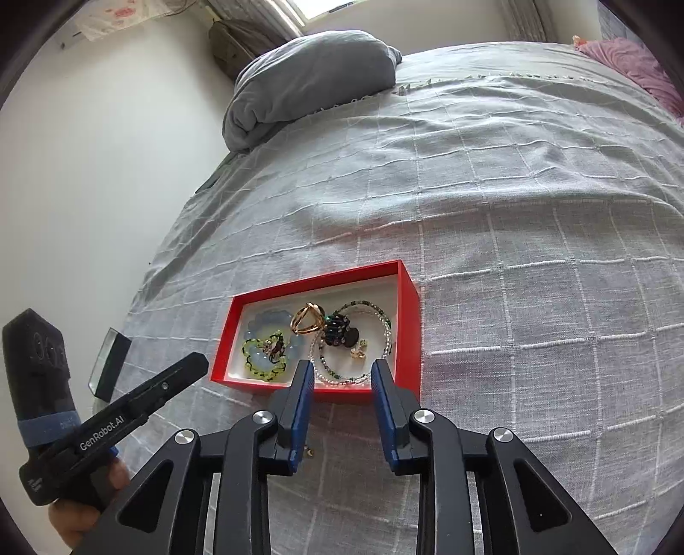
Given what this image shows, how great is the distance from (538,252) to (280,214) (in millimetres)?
366

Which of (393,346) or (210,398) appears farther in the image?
(210,398)

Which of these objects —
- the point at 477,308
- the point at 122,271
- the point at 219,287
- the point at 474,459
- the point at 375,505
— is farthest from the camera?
the point at 122,271

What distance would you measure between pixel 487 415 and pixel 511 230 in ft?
0.542

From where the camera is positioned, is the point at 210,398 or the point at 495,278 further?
the point at 210,398

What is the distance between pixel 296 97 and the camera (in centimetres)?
55.5

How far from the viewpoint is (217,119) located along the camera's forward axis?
1.469 metres

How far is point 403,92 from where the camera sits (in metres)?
0.495

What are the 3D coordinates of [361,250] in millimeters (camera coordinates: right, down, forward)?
(19, -54, 282)

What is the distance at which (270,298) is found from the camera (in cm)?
24.7

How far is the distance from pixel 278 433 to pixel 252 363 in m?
0.163

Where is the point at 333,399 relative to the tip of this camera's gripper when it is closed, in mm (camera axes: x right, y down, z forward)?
(-8, 37, 57)

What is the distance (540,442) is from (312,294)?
0.215 meters

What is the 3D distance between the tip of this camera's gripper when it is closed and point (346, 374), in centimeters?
5.4

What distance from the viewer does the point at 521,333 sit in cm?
16.6

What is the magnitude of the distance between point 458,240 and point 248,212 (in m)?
0.397

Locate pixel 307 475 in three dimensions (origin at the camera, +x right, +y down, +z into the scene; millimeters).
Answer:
(-31, 149, 188)

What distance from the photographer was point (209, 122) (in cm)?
141.1

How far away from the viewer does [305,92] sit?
0.545 meters

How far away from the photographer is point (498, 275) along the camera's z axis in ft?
0.642

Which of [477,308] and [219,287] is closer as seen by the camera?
[477,308]

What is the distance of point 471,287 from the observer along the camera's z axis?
204mm

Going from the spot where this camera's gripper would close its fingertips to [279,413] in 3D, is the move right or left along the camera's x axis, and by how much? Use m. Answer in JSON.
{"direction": "left", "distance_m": 0.024}

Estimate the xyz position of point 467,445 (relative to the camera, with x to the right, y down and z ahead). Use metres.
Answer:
(0.039, 0.046, 0.068)

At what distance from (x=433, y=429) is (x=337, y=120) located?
66.0 centimetres

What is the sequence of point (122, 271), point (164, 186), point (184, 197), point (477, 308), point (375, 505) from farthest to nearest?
point (184, 197), point (164, 186), point (122, 271), point (477, 308), point (375, 505)

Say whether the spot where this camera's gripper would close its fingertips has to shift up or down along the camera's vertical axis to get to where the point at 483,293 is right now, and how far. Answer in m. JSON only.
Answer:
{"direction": "up", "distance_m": 0.043}
